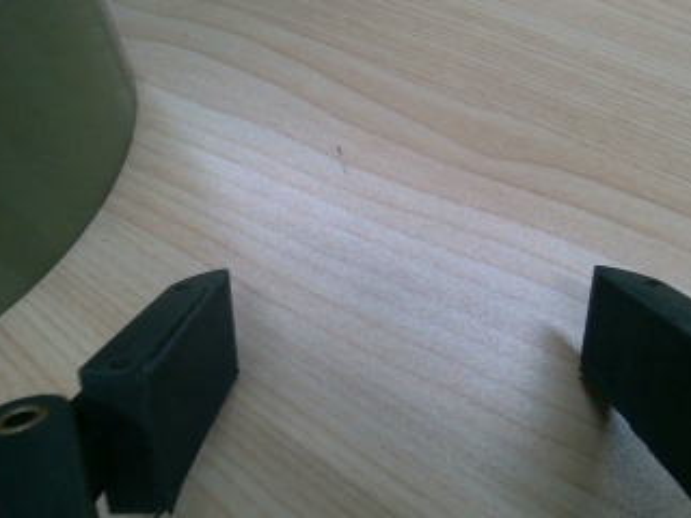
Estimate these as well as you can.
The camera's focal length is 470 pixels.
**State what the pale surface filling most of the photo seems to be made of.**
It seems to be made of wood or a wood-look laminate.

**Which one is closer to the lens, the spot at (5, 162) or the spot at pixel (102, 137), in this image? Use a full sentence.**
Looking at the spot at (5, 162) and the spot at pixel (102, 137), what sits nearer the lens is the spot at (5, 162).

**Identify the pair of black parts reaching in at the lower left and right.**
They are the fingers of the gripper.

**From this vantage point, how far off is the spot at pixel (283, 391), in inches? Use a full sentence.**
In camera coordinates, the spot at pixel (283, 391) has a depth of 3.9 inches.

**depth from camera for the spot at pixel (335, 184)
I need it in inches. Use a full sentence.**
The spot at pixel (335, 184) has a depth from the camera of 5.0 inches.

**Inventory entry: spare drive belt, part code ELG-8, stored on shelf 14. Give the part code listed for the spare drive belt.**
The part code is ELG-8.

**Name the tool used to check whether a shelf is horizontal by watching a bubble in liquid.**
It is a spirit level.

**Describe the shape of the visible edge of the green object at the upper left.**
Its visible edge is smoothly curved, like part of a circle.

